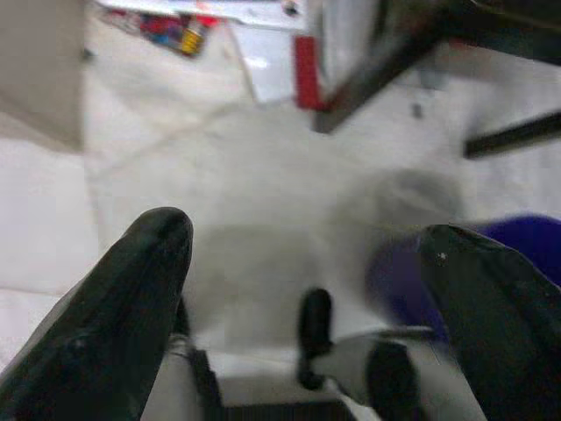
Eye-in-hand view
Input: Quick one: depth of the pale tiled floor at x=264, y=194 in centimetres? Return JSON.
Output: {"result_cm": 69.8}
Input: Quick one: depth of point x=345, y=142 in centimetres? Return JSON.
Output: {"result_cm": 73.6}
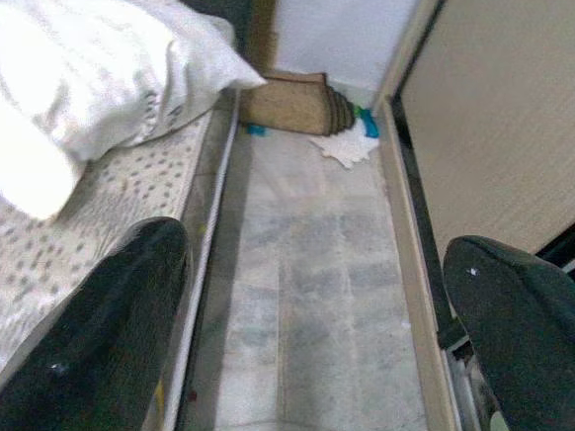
Input: Quick one: depth of the crumpled white scrap at x=344, y=142 in centimetres? Return JSON.
Output: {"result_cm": 129.2}
Input: Quick one: depth of point x=567, y=369 in centimetres? Return JSON.
Output: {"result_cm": 6.1}
